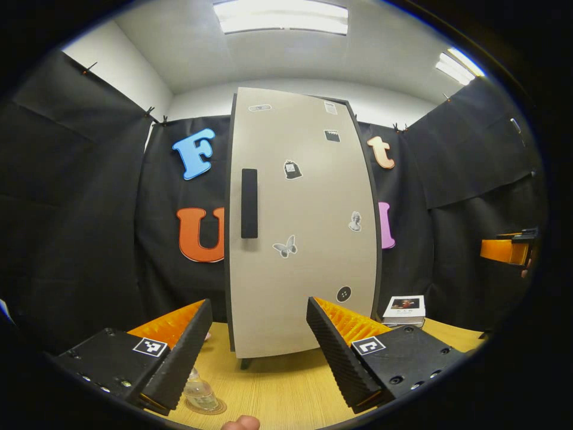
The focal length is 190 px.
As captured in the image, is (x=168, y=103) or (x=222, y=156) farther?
(x=168, y=103)

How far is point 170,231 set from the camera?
75.8cm

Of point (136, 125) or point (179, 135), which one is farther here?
point (179, 135)

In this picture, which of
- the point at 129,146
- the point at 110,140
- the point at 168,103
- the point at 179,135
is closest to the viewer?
the point at 110,140

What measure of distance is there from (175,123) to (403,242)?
1.469m

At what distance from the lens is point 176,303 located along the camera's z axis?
720 millimetres

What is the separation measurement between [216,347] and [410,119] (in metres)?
2.248

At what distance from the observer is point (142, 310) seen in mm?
623

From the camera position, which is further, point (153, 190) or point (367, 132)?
point (367, 132)

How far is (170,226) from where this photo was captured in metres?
0.763

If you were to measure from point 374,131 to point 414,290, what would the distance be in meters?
1.071

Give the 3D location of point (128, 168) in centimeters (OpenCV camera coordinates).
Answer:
(-73.8, -25.9, 65.1)

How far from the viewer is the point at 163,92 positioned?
114.0cm

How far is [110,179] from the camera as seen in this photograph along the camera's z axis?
55.3 centimetres

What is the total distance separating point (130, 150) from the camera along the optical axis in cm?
65.1

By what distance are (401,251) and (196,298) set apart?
1030mm

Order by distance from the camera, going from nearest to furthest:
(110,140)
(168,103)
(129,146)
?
(110,140) < (129,146) < (168,103)

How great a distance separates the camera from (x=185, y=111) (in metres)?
1.245

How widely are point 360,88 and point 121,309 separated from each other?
2501 millimetres

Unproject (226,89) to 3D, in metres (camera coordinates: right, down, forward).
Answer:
(-0.491, -1.278, 1.302)

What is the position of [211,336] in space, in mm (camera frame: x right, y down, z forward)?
(-276, 549, 568)

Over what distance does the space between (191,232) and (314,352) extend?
74.0 centimetres

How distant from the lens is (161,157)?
805mm
